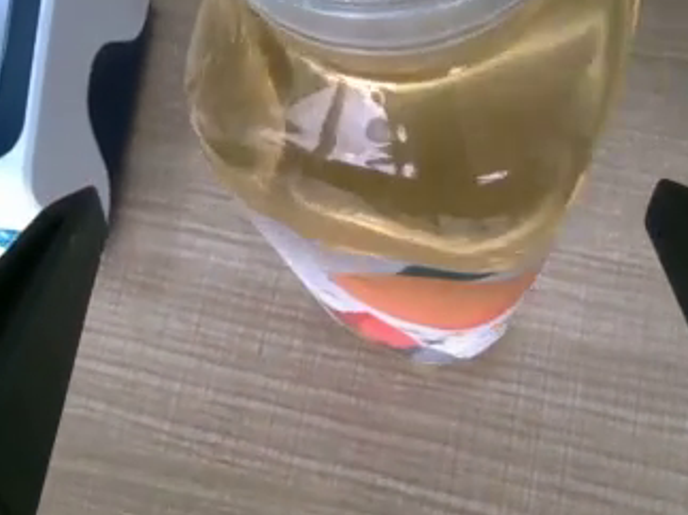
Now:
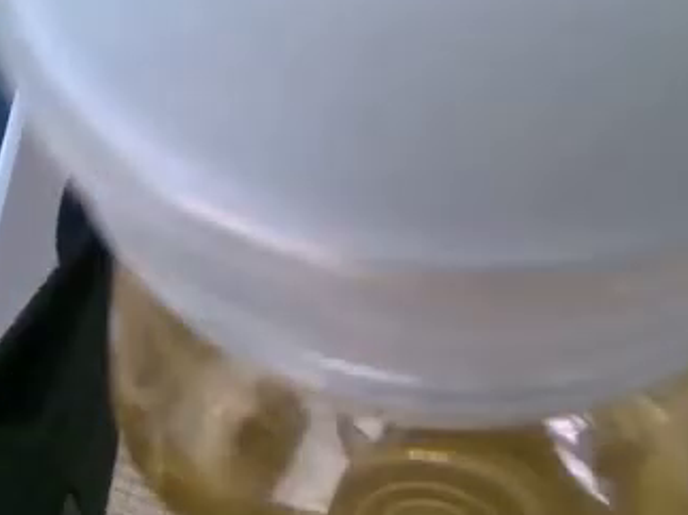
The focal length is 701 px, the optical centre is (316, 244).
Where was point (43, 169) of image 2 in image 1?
[71, 49]
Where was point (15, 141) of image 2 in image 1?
[47, 26]
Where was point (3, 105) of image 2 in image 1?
out of view
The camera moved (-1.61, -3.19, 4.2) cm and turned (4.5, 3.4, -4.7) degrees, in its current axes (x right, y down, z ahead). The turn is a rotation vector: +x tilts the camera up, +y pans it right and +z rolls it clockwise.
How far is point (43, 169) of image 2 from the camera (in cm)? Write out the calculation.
Same point in image 1: (71, 49)
Lens distortion: small
With the camera's turn undone = (71, 49) rotated by (-4.5, -3.4, 4.7) degrees = (43, 83)
Parallax in y = 83 - 169 = -86 px
Pixels from centre = 83 - 244 = -161 px
Depth = (focal length * move down - pixels from centre * move ahead) / parallax = (701 * (-3.19) - (-161) * 4.2) / (-86) = (-2236.19 - (-676.2)) / (-86) = -1559.99 / (-86) = 18.1 cm
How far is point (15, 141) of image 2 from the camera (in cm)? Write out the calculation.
Same point in image 1: (47, 26)
Lens distortion: small
With the camera's turn undone = (47, 26) rotated by (-4.5, -3.4, 4.7) degrees = (22, 58)
Parallax in y = 58 - 141 = -83 px
Pixels from centre = 58 - 244 = -186 px
Depth = (focal length * move down - pixels from centre * move ahead) / parallax = (701 * (-3.19) - (-186) * 4.2) / (-83) = (-2236.19 - (-781.2)) / (-83) = -1454.99 / (-83) = 17.5 cm
